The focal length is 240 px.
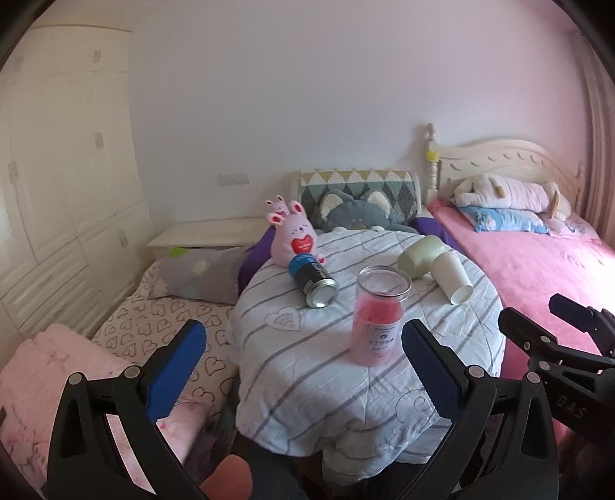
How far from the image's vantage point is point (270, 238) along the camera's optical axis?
108.7 cm

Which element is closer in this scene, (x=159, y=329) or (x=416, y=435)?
(x=416, y=435)

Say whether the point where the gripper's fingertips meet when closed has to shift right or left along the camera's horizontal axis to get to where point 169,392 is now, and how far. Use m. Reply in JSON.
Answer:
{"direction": "left", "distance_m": 0.051}

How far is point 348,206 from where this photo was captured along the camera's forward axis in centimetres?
116.7

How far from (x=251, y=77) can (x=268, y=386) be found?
1635mm

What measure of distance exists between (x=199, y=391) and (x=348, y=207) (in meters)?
1.06

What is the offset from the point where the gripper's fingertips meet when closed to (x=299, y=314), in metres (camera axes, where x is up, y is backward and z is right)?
(-0.076, -0.289, -0.005)

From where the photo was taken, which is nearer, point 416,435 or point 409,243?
point 416,435

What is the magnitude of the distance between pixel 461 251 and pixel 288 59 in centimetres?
144.6

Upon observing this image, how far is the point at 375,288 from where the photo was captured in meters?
0.27

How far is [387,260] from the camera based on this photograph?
1.826ft

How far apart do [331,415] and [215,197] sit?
1.67 meters

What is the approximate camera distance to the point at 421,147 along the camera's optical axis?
4.016 feet

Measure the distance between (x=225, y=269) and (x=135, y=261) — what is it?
3.844ft

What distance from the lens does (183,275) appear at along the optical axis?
3.920 ft

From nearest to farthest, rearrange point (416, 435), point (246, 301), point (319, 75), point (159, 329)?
point (416, 435) < point (246, 301) < point (159, 329) < point (319, 75)

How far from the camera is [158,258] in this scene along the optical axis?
154.9 cm

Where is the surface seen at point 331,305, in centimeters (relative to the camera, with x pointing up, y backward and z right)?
(-9.6, -43.4, 5.4)

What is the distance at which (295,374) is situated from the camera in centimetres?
31.0

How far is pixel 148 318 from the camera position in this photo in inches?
41.32

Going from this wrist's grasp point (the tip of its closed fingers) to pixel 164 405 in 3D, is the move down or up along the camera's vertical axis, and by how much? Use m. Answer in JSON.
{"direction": "down", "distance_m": 0.022}

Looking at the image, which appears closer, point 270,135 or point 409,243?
point 409,243

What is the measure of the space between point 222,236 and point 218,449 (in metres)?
1.20

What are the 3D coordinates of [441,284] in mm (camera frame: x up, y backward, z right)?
(-62, -412, 277)

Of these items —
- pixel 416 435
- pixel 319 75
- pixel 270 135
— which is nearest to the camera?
pixel 416 435

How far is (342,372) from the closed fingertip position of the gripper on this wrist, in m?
0.22

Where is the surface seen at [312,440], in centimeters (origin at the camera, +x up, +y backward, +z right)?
(-35.0, -34.2, 1.9)
